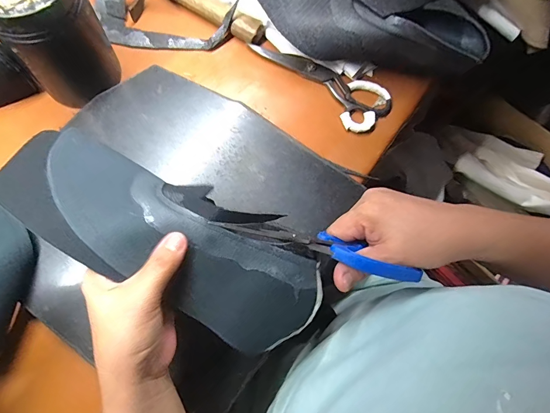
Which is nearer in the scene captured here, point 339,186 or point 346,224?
point 346,224

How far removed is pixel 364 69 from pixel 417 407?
0.36 metres

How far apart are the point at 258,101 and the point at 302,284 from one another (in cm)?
24.6

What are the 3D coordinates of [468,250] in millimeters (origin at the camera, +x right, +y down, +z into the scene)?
(154, 35, 295)

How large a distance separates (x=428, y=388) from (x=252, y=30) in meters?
0.41

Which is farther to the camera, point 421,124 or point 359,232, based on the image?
point 421,124

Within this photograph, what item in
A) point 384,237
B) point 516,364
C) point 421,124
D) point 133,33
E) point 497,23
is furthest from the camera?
point 421,124

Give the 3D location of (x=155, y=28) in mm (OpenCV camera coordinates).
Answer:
(-160, -236, 448)

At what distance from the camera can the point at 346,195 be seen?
0.39 m

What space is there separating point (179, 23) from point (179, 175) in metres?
0.22

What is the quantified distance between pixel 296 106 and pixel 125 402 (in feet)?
1.17

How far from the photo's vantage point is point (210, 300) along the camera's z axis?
276 mm

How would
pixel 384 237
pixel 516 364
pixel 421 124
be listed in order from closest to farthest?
pixel 516 364 → pixel 384 237 → pixel 421 124

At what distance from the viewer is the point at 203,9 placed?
42.5 cm

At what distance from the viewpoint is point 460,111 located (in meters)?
0.82

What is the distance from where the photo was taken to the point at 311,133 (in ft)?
1.43

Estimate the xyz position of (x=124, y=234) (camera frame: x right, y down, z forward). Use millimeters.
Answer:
(-114, 21, 254)

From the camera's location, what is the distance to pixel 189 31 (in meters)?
0.45

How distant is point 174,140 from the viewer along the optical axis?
385mm

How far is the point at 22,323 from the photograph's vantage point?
0.34 m

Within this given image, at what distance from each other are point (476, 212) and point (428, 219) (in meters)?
0.04

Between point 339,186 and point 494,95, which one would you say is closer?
point 339,186

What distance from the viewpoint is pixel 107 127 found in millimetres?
375
